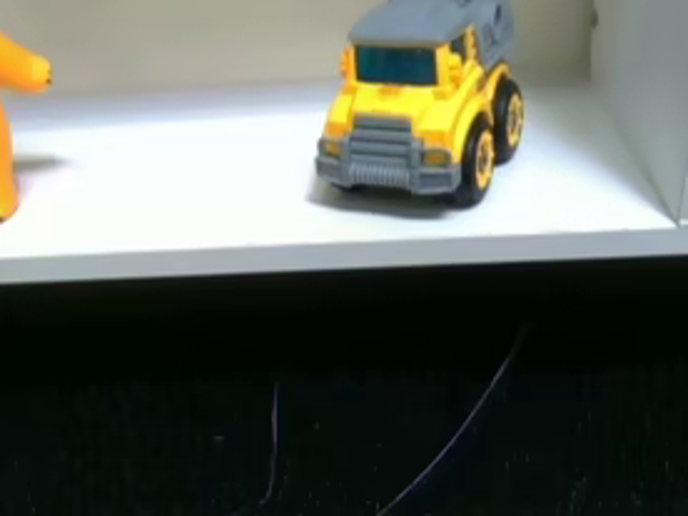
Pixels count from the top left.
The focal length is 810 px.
Question: which one is more distant point (380, 507) or point (143, 178)
Use a full sentence.
Answer: Comparing how far point (380, 507) and point (143, 178) are from the camera, the farther is point (143, 178).

Question: Estimate how far from the lens point (684, 118) is. Roughly is fine. Use a full sentence.
Answer: By my estimate, point (684, 118) is 0.29 m from the camera.

Question: How far from point (143, 262) is the yellow toy truck seen at (422, 95)? Roughly is fine. Use a full sentence.
Answer: distance from the yellow toy truck seen at (422, 95) to point (143, 262) is roughly 0.12 m

Question: So how far away from us is the yellow toy truck seen at (422, 95) in this picture? Roughly is fine. Use a full sentence.
Answer: From where the picture was taken, the yellow toy truck seen at (422, 95) is about 0.30 m away.

Question: How far apart, point to point, are point (120, 76) and point (360, 243)? Roughly is fine. Use a full sentence.
Answer: The distance of point (120, 76) from point (360, 243) is about 0.25 m.

Question: Let me know the depth of point (360, 243). Roughly is fine. Use a full sentence.
Answer: The camera is separated from point (360, 243) by 0.30 m.

